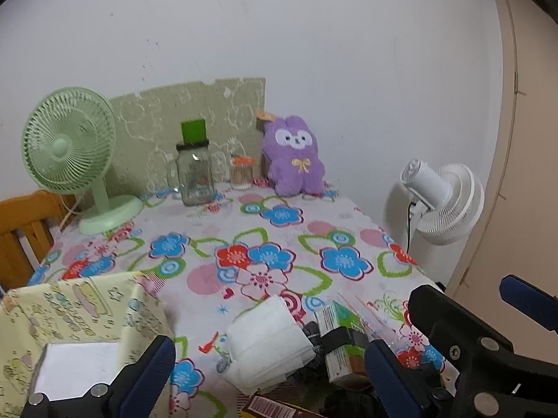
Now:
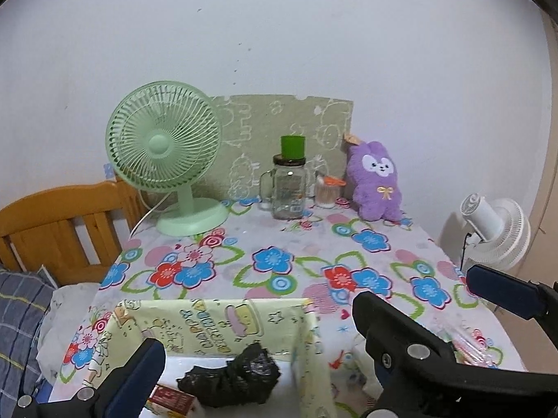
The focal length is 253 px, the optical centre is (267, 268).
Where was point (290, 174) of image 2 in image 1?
[196, 159]
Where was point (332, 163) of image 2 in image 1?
[249, 144]
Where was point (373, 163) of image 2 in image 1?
[287, 137]
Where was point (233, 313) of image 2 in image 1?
[80, 292]
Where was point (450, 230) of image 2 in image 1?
[394, 202]
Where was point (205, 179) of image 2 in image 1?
[124, 176]
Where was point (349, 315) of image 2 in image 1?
[233, 294]
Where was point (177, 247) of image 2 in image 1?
[90, 244]
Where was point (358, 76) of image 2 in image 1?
[269, 52]
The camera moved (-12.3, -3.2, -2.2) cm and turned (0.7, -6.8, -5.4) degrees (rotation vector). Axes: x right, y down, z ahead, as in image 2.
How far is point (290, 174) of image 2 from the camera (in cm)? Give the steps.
In image 1: (196, 159)
Lens distortion: too large to triangulate
Depth by eye ≈ 50.5 cm
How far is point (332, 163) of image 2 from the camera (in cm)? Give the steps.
In image 1: (249, 144)
Lens distortion: too large to triangulate
Depth by eye ≈ 63.0 cm
